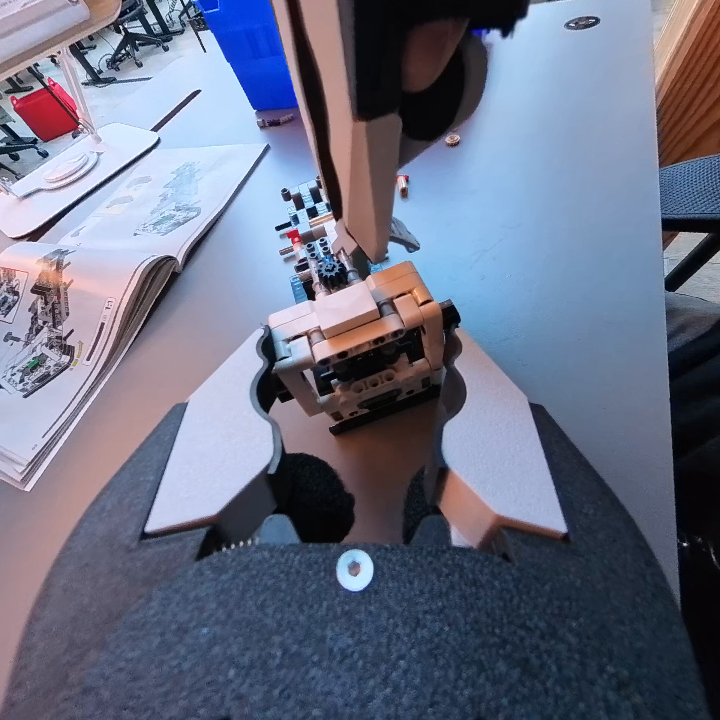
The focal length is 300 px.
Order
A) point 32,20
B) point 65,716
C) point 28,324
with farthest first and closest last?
point 32,20
point 28,324
point 65,716

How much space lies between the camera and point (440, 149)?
0.923ft

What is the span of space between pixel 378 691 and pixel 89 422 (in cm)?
25.4

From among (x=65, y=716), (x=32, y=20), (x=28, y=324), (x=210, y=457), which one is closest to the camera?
(x=65, y=716)

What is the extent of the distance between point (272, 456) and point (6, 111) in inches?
203.14

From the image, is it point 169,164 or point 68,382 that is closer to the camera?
point 68,382

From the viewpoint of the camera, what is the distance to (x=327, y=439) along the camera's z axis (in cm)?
17.0

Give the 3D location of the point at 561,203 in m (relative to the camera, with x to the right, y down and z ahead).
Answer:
(0.147, -0.115, 0.220)

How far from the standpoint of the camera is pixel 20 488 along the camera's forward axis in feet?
0.64

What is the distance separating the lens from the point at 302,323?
132mm

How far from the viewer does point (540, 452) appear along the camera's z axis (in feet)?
0.24

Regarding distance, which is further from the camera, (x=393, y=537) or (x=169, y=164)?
(x=169, y=164)

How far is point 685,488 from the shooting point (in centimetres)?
13.4

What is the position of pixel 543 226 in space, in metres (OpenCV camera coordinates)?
(0.129, -0.094, 0.213)

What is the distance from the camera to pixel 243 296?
23.8 cm

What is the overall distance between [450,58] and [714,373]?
0.851ft

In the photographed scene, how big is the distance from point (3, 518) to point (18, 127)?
15.747ft

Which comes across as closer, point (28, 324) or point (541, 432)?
point (541, 432)

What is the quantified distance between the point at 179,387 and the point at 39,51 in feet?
1.26

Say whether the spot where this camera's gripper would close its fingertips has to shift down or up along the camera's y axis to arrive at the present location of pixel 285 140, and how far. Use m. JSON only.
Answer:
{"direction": "up", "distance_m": 0.240}

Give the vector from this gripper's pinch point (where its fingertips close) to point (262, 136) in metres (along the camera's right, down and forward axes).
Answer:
(-0.117, -0.255, 0.211)

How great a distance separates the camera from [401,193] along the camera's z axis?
0.26 m

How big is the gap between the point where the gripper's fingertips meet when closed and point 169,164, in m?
0.39

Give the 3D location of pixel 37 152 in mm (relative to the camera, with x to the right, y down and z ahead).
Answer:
(-2821, -1814, 2641)

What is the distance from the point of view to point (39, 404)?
0.724 ft

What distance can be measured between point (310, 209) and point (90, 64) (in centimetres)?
576.5

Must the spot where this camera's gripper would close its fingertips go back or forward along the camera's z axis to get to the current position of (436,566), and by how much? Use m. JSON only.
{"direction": "back", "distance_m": 0.102}
